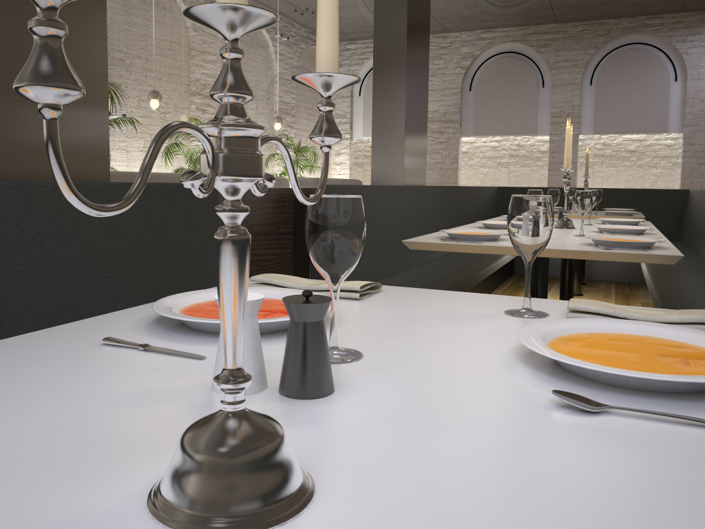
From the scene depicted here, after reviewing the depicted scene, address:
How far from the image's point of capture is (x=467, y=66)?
11377 millimetres

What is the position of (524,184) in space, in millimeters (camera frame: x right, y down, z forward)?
(3553, -1126, 12568)

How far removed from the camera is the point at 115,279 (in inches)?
67.4

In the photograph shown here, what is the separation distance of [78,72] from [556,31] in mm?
10186

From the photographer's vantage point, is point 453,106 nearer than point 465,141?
Yes

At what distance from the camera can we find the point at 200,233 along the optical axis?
81.4 inches

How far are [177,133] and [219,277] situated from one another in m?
7.77

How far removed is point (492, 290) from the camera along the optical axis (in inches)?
228

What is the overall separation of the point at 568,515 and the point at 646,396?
1.07ft

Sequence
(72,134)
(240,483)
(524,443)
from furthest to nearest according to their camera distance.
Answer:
(72,134) → (524,443) → (240,483)

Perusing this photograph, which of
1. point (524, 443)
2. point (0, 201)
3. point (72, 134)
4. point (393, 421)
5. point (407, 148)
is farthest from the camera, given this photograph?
point (407, 148)

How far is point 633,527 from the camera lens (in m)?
0.44

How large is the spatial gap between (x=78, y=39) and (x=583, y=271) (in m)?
5.45

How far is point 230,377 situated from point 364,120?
12.1m

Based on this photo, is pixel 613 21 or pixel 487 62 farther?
pixel 487 62

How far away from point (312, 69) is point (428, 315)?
1076 cm

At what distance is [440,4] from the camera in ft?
31.7

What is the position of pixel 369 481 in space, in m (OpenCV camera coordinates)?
(0.01, 0.20, 0.51)

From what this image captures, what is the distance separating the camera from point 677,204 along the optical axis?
6.57 m

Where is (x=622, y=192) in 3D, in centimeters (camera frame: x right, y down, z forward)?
(299, -52, 678)

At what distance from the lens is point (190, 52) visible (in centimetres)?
814

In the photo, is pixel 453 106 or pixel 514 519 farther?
pixel 453 106

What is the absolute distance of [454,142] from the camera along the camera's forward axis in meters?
11.6
